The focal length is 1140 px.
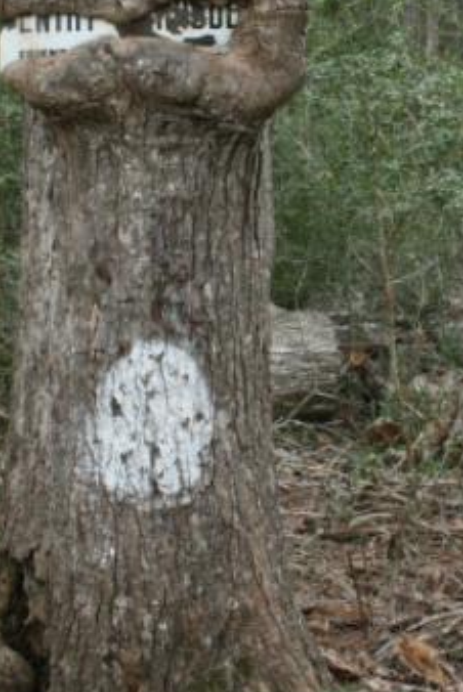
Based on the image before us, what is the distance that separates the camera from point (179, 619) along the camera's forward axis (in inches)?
97.2

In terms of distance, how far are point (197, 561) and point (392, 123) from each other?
3.24 metres

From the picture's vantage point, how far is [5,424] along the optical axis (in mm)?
4768

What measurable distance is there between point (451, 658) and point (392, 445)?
5.63 feet

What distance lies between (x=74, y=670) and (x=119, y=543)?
0.96ft

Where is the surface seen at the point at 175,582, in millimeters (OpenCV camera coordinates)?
(-120, 493, 2461)

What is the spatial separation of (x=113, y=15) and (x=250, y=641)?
1370 mm

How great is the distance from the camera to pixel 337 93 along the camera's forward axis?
5.71 m

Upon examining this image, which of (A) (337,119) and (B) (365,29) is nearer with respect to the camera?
(A) (337,119)

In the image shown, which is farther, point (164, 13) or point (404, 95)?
point (404, 95)

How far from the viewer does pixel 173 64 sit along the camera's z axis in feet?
7.34

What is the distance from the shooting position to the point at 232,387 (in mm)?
2512

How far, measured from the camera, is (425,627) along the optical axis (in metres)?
3.66

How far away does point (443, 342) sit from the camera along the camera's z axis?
593 centimetres

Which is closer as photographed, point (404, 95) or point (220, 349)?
point (220, 349)

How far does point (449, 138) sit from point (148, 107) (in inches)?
119

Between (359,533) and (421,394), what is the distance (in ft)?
3.83

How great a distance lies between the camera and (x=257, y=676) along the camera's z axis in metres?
2.54

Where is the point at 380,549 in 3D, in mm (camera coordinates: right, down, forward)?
(522, 713, 4155)

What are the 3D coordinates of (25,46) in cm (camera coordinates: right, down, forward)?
(-45, -65, 240)

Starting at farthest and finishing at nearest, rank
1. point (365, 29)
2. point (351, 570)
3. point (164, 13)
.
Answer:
1. point (365, 29)
2. point (351, 570)
3. point (164, 13)

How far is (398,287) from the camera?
6.34 m

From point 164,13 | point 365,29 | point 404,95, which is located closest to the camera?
point 164,13
